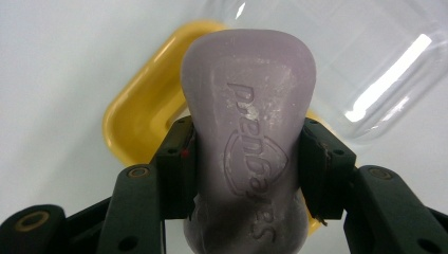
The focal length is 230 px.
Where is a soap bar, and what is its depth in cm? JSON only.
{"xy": [248, 153], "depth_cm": 6.8}
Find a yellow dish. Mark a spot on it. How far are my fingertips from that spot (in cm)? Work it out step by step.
Where the fingertips would meet: pixel (243, 142), depth ~ 11.4 cm
Yellow dish: pixel (138, 113), depth ~ 14.2 cm
Ahead = object depth - fingertip depth = 14.2 - 11.4 = 2.8 cm
Right of the fingertips ~ -6.2 cm
Down from the fingertips ~ -1.6 cm
Total distance = sqrt(ahead**2 + right**2 + down**2) = sqrt(2.8**2 + (-6.2)**2 + (-1.6)**2) = 7.0 cm
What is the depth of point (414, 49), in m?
0.14
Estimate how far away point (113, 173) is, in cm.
16.7
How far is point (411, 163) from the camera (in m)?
0.15
